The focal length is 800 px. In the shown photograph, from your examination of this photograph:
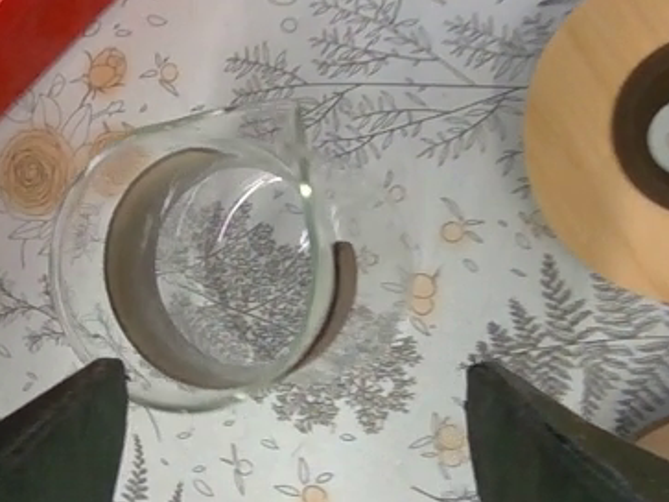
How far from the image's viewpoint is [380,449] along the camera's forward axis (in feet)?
1.037

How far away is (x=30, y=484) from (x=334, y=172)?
23.9 centimetres

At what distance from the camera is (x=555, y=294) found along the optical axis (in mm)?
304

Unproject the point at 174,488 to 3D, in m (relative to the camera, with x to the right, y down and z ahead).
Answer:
(-0.069, 0.101, 0.334)

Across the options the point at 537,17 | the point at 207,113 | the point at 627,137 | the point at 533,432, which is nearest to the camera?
the point at 533,432

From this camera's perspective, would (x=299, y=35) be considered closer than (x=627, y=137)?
No

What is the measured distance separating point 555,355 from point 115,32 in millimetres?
227

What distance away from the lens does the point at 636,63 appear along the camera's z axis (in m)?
0.276

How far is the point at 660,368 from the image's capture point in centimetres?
29.5

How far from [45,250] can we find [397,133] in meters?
0.163

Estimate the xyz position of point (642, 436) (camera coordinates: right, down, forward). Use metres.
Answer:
(0.104, 0.063, 0.271)

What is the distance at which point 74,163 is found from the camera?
347 millimetres

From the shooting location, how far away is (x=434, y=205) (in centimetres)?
31.4

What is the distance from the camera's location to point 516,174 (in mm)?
308

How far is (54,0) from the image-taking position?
305mm

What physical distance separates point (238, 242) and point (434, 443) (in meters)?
0.113

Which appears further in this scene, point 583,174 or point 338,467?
point 338,467

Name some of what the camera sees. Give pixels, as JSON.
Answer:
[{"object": "wood-collared glass cup", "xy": [222, 266]}]
